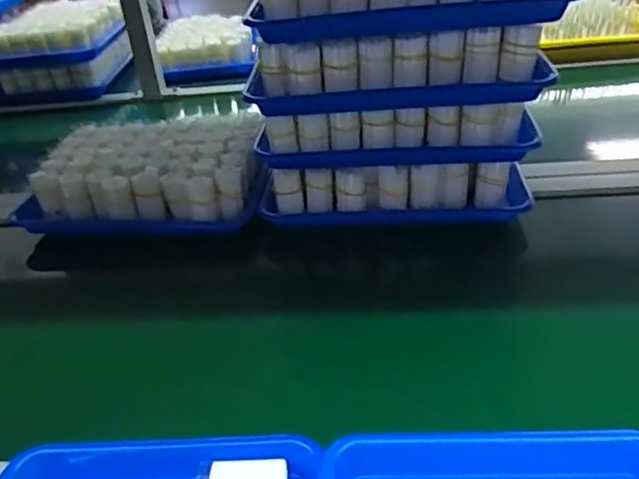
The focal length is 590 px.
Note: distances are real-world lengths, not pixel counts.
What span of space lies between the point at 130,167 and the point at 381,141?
0.347 meters

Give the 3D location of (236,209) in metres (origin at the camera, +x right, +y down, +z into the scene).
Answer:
(-0.108, -0.038, 0.766)

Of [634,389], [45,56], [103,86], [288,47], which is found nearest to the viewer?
[288,47]

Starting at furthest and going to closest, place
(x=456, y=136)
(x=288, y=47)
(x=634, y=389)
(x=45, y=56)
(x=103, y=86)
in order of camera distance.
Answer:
1. (x=103, y=86)
2. (x=45, y=56)
3. (x=634, y=389)
4. (x=456, y=136)
5. (x=288, y=47)

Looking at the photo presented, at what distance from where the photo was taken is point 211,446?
448 mm

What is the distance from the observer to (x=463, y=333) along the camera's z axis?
2.976ft

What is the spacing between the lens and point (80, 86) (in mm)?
1263

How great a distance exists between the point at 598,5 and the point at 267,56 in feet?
2.950

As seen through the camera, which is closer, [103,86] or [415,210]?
[415,210]

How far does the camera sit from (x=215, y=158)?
31.03 inches

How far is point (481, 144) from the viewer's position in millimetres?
702

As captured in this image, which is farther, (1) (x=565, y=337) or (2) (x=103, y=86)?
(2) (x=103, y=86)

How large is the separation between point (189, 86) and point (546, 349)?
899mm

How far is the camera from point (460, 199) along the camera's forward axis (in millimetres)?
758

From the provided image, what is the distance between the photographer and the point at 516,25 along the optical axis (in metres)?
0.622

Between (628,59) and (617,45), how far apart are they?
3.9 cm

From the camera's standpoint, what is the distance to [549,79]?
62.9 centimetres

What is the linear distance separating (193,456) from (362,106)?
42.3cm

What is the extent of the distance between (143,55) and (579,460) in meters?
1.084

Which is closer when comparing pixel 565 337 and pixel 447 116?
pixel 447 116

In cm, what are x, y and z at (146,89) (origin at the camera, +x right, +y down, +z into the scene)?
(-36.6, -31.5, 124.2)

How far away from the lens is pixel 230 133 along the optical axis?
832 millimetres

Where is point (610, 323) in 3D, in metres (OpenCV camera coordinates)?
(0.414, 0.120, 0.857)
